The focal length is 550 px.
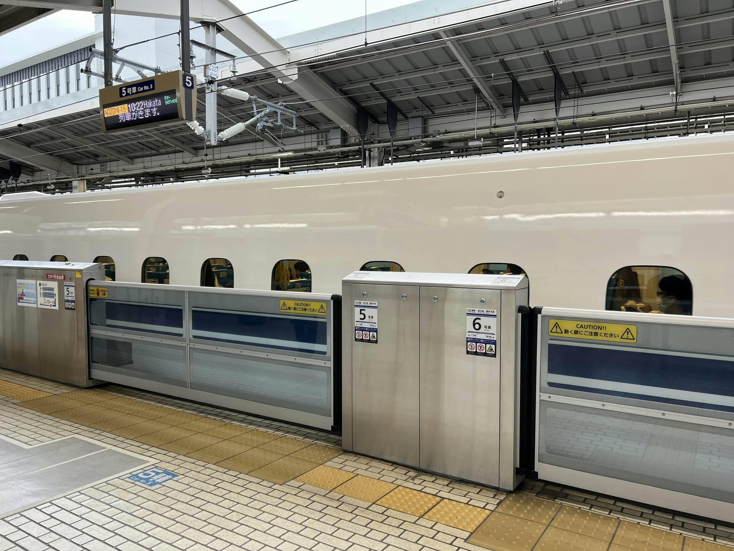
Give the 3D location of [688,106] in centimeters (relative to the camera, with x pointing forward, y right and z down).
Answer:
(950, 557, -292)

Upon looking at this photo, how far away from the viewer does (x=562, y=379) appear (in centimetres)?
372

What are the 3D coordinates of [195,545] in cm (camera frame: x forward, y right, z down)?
(315, -98, 155)

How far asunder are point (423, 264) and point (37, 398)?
4.66 meters

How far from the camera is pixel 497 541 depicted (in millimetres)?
3178

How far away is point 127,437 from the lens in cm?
496

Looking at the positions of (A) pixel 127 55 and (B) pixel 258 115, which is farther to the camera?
(A) pixel 127 55

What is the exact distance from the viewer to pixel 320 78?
12773mm

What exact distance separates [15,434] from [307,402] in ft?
8.91

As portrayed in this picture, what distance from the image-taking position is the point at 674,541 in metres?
3.14

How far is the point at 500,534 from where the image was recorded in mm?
3252

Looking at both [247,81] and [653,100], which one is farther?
[247,81]

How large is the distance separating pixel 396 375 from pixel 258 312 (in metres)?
1.70

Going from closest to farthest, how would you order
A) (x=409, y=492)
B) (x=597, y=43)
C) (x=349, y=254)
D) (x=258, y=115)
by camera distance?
(x=409, y=492) < (x=349, y=254) < (x=597, y=43) < (x=258, y=115)

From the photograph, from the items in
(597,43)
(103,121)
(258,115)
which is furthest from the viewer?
(258,115)

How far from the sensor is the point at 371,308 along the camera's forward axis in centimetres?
439

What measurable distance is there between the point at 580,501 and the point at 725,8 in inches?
324

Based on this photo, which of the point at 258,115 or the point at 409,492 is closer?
the point at 409,492

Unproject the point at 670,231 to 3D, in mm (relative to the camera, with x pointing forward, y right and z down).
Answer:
(4652, 2572, -370)

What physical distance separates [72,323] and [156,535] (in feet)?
14.5

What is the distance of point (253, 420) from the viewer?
5418 millimetres

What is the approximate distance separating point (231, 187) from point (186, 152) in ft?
43.1

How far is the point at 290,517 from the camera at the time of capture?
3.49 meters
